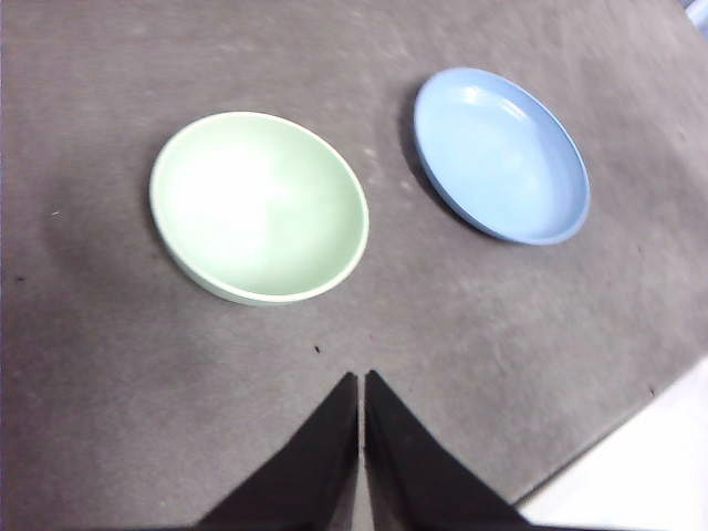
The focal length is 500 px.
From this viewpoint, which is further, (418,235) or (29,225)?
(418,235)

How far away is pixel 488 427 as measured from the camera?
1.235 feet

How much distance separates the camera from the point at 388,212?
1.398 ft

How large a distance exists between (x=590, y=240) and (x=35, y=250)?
1.585ft

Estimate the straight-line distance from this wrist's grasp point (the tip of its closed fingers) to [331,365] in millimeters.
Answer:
229

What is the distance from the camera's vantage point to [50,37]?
1.196ft

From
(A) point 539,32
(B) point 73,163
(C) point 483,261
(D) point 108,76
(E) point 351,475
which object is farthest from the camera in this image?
(A) point 539,32

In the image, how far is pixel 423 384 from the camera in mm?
370

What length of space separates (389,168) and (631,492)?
0.333 meters

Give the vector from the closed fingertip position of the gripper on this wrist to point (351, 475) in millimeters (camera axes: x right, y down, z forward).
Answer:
(-3, 14, -18)

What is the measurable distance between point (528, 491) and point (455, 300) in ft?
0.495

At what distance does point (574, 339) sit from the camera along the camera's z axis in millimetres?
452

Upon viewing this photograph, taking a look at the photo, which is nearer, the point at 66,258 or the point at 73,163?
the point at 66,258

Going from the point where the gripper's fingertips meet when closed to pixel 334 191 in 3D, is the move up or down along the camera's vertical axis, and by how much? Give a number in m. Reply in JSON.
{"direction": "up", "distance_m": 0.084}

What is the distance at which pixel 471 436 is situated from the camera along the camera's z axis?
36.8 centimetres

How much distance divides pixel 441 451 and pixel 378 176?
0.371 metres

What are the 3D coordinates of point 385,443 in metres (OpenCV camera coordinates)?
(0.004, 0.031, 0.087)

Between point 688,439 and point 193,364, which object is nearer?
point 193,364

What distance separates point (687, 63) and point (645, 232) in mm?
439

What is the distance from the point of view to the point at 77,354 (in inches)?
11.29

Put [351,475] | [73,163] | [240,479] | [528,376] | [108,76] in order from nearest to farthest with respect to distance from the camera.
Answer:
[351,475] → [240,479] → [73,163] → [108,76] → [528,376]

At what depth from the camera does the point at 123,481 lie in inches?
10.65

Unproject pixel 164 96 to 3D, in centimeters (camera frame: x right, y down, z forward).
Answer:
(-15.1, -12.9, 38.4)

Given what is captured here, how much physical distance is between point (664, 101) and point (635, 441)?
524mm

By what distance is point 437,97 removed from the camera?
0.491 metres

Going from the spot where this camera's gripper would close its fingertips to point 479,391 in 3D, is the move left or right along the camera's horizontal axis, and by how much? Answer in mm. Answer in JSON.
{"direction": "right", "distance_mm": 89}

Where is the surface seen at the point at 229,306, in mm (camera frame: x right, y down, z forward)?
(-89, 27, 337)
